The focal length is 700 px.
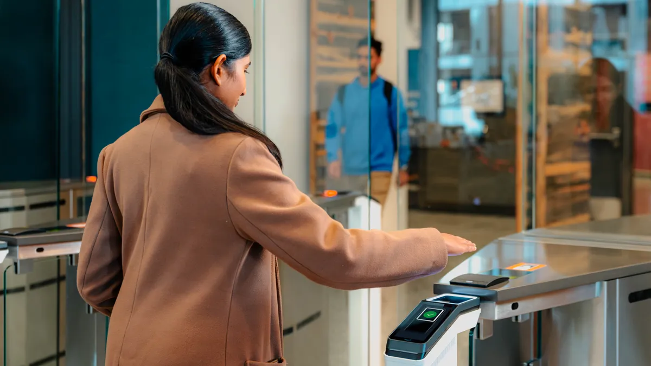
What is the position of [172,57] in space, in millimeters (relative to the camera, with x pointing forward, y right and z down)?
(1112, -241, -199)

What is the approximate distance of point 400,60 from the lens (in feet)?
14.9

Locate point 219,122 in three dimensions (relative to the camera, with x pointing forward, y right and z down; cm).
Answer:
(109, -16, -9)

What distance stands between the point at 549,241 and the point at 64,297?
1660 mm

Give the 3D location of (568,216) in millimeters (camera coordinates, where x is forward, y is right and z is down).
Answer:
(2525, 871, 119)

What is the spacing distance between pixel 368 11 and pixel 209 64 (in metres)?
1.67

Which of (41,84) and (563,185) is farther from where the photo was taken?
(41,84)

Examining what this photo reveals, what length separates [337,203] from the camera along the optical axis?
2.82 m

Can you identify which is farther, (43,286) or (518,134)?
(518,134)

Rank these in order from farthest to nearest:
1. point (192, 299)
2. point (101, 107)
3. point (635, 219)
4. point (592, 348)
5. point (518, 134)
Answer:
point (518, 134)
point (101, 107)
point (635, 219)
point (592, 348)
point (192, 299)

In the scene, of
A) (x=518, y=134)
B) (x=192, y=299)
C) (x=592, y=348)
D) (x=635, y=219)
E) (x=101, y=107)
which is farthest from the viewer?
(x=518, y=134)

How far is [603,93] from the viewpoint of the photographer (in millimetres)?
2336

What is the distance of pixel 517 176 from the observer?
13.8 ft

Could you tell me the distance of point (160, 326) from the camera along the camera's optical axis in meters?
1.10

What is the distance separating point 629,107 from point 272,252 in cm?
162

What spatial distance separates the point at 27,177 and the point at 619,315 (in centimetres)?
268

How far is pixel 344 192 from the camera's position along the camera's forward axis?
2906 millimetres

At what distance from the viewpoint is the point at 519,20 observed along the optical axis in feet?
14.2

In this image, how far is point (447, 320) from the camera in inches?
49.0

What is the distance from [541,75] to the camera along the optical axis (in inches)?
97.1

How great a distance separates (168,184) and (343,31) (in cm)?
191

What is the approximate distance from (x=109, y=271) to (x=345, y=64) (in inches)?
71.9

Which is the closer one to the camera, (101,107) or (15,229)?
(15,229)
